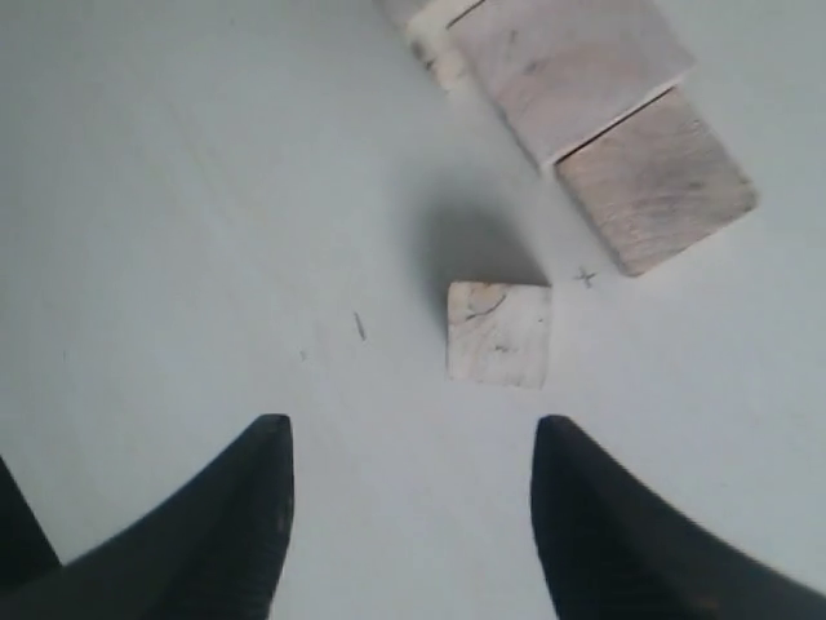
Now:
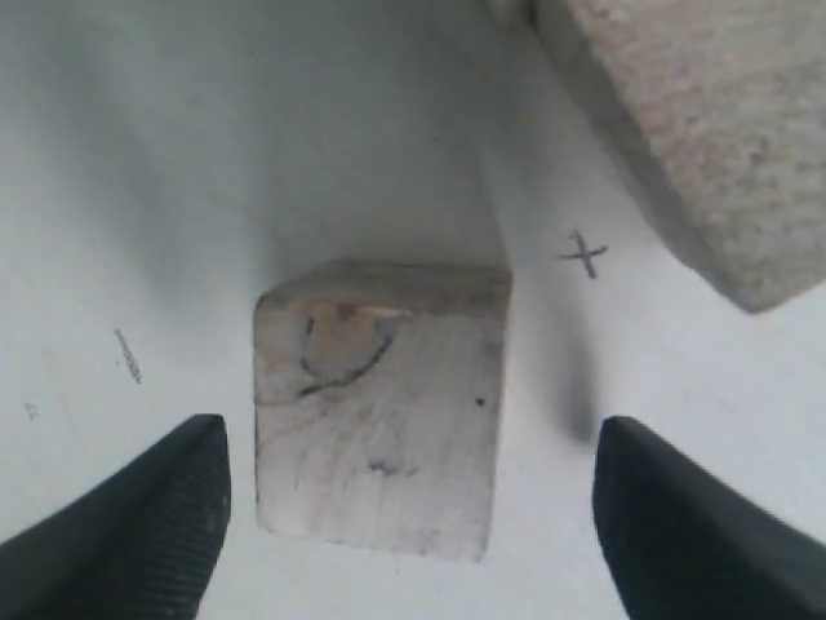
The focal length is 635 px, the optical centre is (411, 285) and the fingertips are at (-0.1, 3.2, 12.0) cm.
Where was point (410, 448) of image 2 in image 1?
[512, 340]
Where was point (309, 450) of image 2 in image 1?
[470, 342]
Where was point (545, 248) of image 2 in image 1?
[567, 274]
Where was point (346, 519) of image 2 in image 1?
[484, 371]
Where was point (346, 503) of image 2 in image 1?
[484, 364]
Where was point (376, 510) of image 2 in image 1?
[497, 367]
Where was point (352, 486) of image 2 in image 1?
[488, 356]
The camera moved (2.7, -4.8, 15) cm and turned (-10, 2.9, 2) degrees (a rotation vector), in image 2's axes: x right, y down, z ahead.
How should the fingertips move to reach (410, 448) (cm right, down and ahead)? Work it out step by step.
Same point in image 1: (512, 340)
Lens distortion: small
With the camera's turn undone = (512, 340) rotated by (10, -2.9, -2) degrees = (479, 226)
Shift in y = 226 − 448 = -222 px
Pixels from centre = 226 − 285 = -59 px
Depth = (focal length × move down − pixels from centre × move ahead) / shift = (635 × (-4.8) − (-59) × 15) / (-222) = (-3048 − (-885)) / (-222) = -2163 / (-222) = 9.7 cm
Right of the camera = (x − centre x) × depth / focal length = (410 − 411) × 9.7 / 635 = 0.0 cm
Down from the camera = (y − centre y) × depth / focal length = (448 − 285) × 9.7 / 635 = 2.5 cm
Offset = (right, down, depth) − fingertips = (0.0, 2.5, 9.7) − (-0.1, 3.2, 12.0) = (0.1, -0.7, -2.3) cm
Is that point where the fingertips would close? maybe
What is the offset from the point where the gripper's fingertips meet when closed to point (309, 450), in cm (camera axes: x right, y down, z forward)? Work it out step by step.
Same point in image 1: (470, 342)
Lens distortion: small
With the camera's turn undone = (470, 342) rotated by (10, -2.9, -2) degrees = (438, 229)
Shift in y = 229 − 450 = -221 px
Pixels from centre = 229 − 285 = -56 px
Depth = (focal length × move down − pixels from centre × move ahead) / shift = (635 × (-4.8) − (-56) × 15) / (-221) = (-3048 − (-840)) / (-221) = -2208 / (-221) = 10.0 cm
Right of the camera = (x − centre x) × depth / focal length = (309 − 411) × 10.0 / 635 = -1.6 cm
Down from the camera = (y − centre y) × depth / focal length = (450 − 285) × 10.0 / 635 = 2.6 cm
Offset = (right, down, depth) − fingertips = (-1.6, 2.6, 10.0) − (-0.1, 3.2, 12.0) = (-1.5, -0.6, -2.0) cm
Is that point where the fingertips would close? maybe
